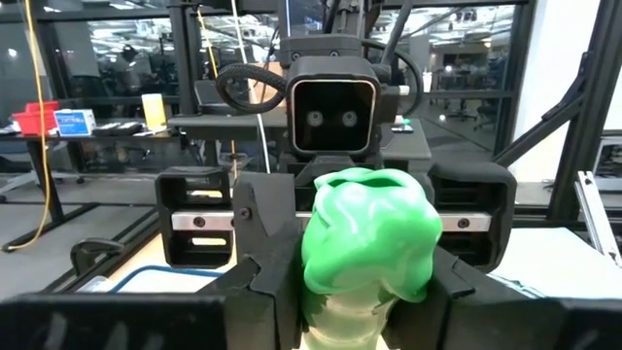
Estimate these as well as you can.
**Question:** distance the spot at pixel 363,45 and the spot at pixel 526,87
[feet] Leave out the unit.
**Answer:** 11.2

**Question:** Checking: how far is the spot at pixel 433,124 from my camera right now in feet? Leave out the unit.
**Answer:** 11.0

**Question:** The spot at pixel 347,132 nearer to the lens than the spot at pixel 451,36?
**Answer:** Yes.

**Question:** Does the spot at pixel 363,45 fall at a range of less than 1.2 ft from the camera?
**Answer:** Yes.

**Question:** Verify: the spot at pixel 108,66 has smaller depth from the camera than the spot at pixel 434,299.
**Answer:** No.

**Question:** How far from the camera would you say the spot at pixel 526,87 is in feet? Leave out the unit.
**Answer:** 9.6

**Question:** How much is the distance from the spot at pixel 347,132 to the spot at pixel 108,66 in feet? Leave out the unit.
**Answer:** 13.1

